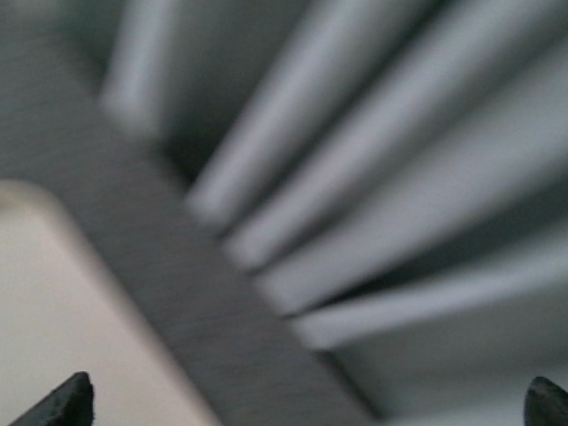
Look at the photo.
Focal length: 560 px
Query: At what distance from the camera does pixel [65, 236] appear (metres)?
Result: 0.321 metres.
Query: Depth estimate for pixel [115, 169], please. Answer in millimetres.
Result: 358 millimetres.
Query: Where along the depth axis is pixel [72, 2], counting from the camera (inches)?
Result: 16.0 inches.
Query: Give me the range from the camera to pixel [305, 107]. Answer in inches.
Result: 13.0 inches.
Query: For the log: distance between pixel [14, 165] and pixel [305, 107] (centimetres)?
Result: 17.6 centimetres.
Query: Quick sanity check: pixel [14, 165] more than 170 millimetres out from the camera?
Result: Yes.
